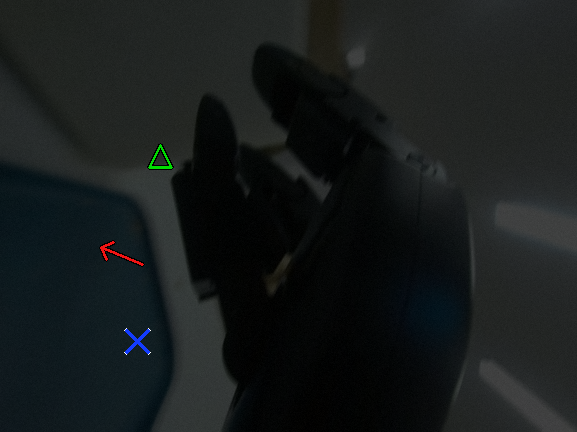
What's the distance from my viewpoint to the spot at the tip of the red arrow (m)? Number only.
0.198
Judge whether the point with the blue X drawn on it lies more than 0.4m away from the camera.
No
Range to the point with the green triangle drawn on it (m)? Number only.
0.233
